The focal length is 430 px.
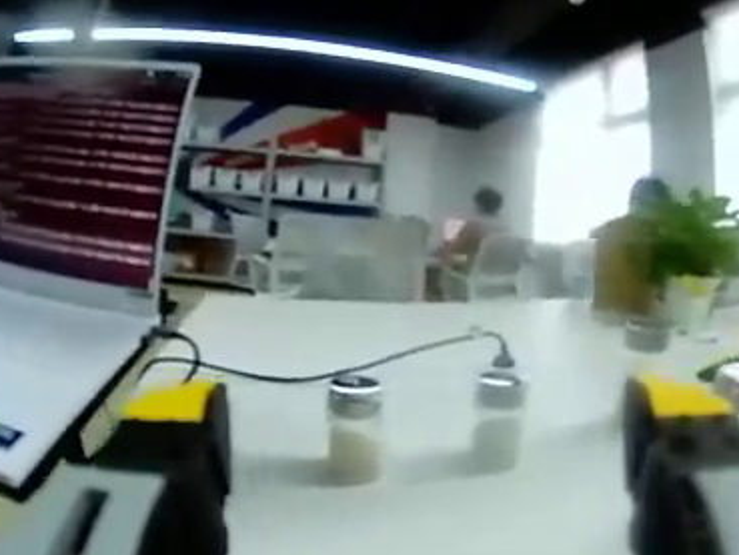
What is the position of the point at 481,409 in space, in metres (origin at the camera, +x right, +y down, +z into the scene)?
(0.097, 0.122, 0.358)

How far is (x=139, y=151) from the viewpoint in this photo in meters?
0.344

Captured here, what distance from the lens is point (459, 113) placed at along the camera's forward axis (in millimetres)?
5263

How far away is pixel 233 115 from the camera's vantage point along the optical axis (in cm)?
477.1

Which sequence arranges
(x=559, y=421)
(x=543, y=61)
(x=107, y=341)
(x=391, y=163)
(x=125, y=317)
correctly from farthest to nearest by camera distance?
(x=391, y=163)
(x=543, y=61)
(x=559, y=421)
(x=125, y=317)
(x=107, y=341)

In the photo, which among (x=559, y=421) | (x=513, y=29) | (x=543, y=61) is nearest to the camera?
(x=559, y=421)

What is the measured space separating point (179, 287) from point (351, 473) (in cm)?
473.2

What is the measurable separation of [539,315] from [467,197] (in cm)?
450.9

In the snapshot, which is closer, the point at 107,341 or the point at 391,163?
the point at 107,341

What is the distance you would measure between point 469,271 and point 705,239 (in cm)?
206.2

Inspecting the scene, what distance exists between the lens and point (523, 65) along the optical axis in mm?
3612

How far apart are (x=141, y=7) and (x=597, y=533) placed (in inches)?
167.41

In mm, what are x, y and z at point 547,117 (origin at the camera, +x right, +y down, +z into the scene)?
(1885, -1675, 3930)

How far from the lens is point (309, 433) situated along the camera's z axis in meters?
0.425

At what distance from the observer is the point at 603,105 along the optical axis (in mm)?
3098

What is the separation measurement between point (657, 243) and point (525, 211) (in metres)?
3.663

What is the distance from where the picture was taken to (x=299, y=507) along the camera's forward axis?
0.295 metres

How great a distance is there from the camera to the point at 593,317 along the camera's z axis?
3.442ft

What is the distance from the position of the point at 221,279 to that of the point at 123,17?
3071mm

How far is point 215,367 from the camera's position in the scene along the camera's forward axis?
559mm

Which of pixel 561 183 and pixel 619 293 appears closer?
pixel 619 293

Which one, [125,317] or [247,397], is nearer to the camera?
[125,317]

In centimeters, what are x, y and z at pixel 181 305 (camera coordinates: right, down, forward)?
(-181.9, 32.8, 377.6)
